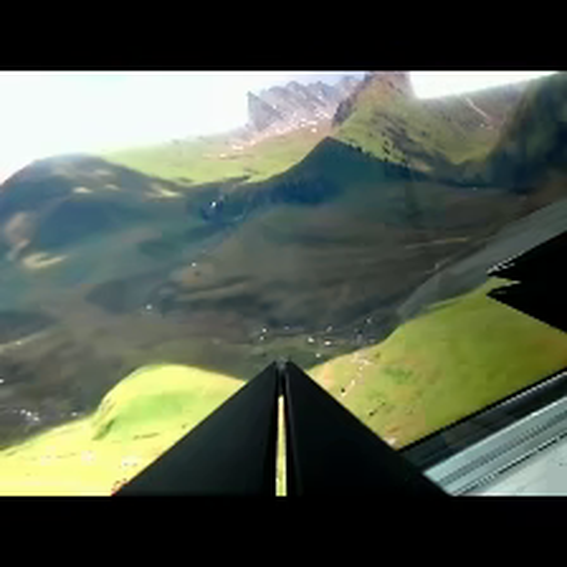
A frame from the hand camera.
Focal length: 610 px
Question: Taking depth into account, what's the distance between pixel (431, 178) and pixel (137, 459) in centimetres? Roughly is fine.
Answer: 39cm

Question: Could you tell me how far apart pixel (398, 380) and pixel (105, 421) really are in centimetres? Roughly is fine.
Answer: 27cm

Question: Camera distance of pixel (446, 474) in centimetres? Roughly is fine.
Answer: 57cm

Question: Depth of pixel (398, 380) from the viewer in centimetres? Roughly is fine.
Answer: 58cm

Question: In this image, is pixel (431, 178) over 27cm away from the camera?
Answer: yes

